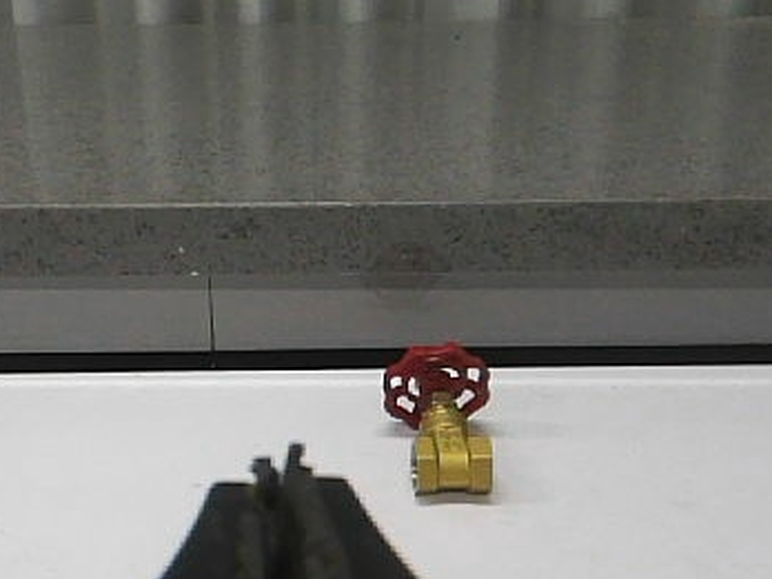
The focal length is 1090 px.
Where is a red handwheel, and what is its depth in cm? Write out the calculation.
Position in the image: (431, 371)
Endpoints: (385, 390), (486, 378)
Span in pixels = √((486 − 385)² + (390 − 378)²) = 102 px
Actual span ≈ 4.8 cm
Distance from the camera = focal length × actual span / span in pixels = 1090 × 4.8 / 102 = 51.3 cm
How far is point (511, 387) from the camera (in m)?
0.574
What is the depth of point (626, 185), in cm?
57.4
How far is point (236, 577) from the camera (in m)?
0.099
